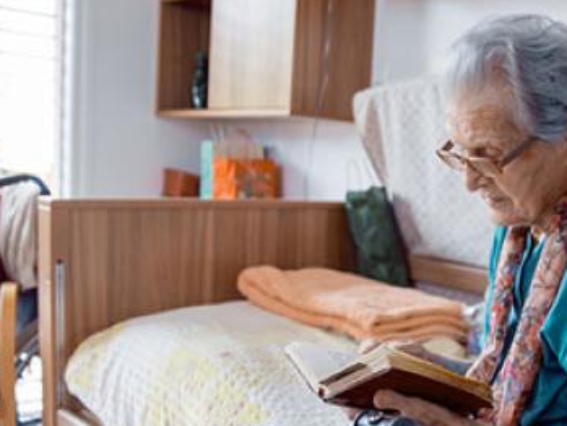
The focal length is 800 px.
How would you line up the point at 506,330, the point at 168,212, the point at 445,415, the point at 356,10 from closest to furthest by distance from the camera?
the point at 445,415 < the point at 506,330 < the point at 168,212 < the point at 356,10

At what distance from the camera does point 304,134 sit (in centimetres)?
285

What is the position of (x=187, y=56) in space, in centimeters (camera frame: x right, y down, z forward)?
(-36, -60, 319)

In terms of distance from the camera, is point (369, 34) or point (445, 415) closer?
point (445, 415)

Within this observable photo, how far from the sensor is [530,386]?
927mm

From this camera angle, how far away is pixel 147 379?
1.68 metres

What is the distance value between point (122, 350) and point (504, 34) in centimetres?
119

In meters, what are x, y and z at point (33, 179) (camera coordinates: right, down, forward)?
(-0.70, -0.09, 2.39)

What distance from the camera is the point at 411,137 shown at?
2.28 metres

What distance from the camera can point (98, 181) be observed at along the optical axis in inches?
120

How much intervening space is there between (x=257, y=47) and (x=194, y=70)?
0.58 metres

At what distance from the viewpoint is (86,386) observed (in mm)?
1841

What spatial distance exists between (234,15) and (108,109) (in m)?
0.63

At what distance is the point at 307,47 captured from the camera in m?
2.49

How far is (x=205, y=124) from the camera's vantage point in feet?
10.7

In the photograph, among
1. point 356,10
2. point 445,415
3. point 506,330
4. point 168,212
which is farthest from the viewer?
point 356,10

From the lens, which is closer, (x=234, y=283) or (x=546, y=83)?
(x=546, y=83)

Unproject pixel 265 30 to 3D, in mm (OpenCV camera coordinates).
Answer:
(-50, -577, 2619)

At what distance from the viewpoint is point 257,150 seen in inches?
115

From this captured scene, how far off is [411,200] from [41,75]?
4.77 feet

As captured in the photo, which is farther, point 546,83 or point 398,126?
point 398,126

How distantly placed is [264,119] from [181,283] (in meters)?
1.07

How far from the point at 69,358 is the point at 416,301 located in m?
0.85
